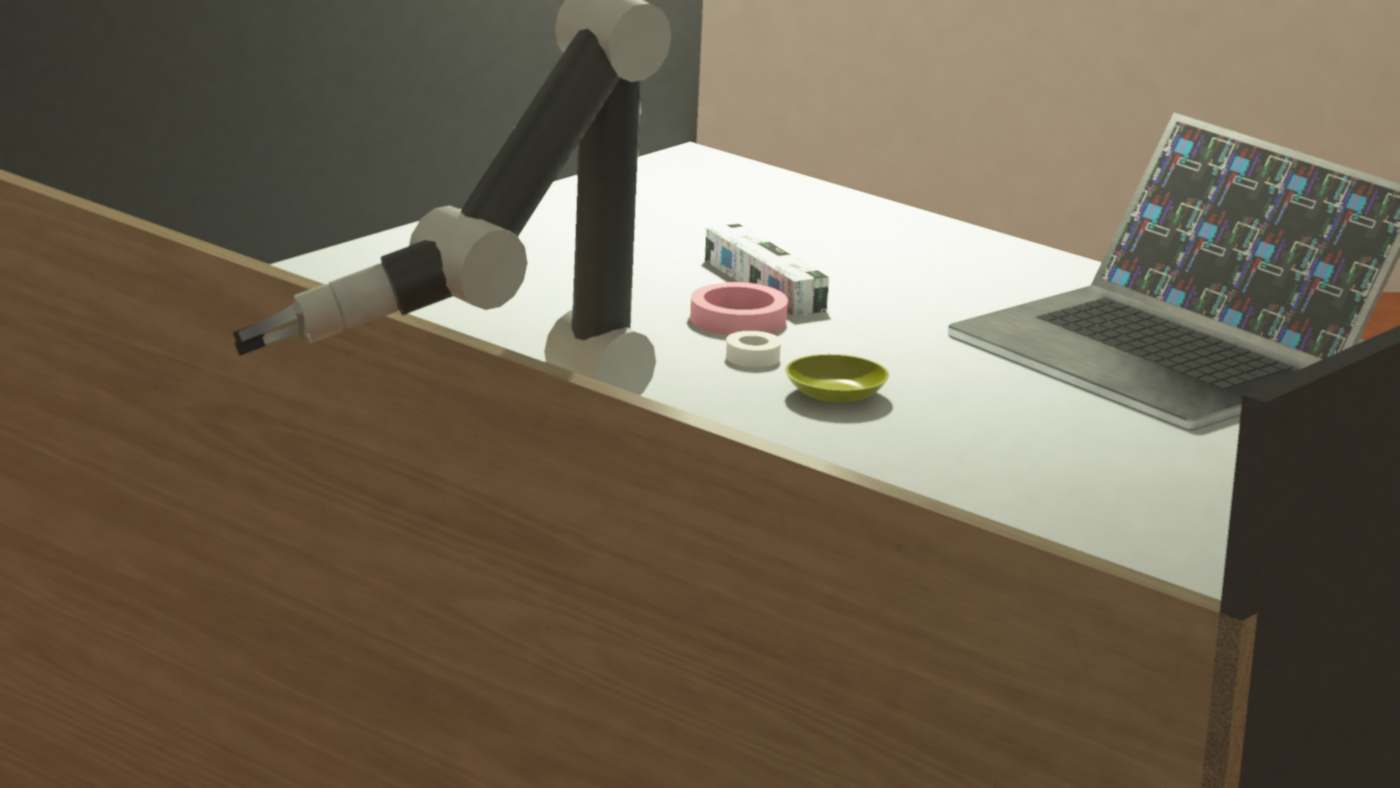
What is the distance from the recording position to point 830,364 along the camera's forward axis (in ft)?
11.946

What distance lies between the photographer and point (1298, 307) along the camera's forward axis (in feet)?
12.300

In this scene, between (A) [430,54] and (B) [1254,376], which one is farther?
(A) [430,54]

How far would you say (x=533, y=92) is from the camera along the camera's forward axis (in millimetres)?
4160

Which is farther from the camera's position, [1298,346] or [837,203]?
[837,203]

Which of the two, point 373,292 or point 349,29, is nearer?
point 373,292

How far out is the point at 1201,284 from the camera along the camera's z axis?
383.6 cm

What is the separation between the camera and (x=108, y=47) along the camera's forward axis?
364.2cm

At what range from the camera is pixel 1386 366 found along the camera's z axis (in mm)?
2681

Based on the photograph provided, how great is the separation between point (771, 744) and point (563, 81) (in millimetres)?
624

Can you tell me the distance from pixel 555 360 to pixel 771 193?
955 mm

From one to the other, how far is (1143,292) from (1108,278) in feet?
0.171

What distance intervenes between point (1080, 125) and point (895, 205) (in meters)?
2.396

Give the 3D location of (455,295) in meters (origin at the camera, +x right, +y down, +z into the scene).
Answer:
(-0.210, -0.085, 3.063)

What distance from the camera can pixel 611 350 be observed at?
3278 mm

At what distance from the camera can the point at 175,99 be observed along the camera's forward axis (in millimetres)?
3732

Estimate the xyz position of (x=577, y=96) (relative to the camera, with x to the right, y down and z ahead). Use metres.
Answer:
(-0.108, -0.262, 3.147)

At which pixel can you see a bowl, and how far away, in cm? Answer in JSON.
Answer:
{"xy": [836, 377], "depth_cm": 363.4}
